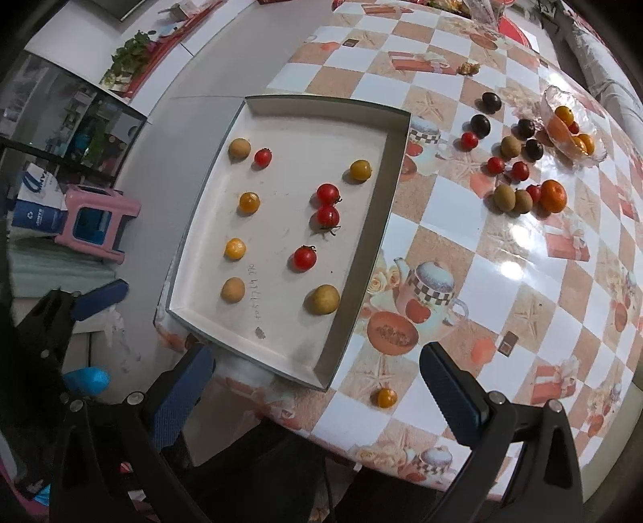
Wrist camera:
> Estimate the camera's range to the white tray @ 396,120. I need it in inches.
8.7
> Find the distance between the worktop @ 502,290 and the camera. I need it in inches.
8.0
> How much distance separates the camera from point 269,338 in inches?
10.1
